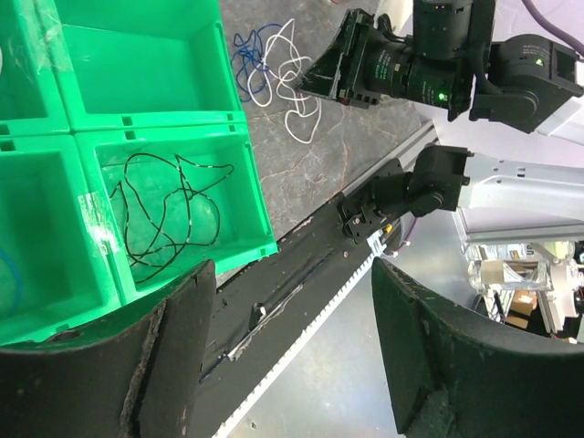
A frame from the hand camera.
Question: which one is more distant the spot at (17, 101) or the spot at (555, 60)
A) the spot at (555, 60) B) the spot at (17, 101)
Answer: A

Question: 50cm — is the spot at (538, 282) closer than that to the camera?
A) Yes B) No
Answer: B

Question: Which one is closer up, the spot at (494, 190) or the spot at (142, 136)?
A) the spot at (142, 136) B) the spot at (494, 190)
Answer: A

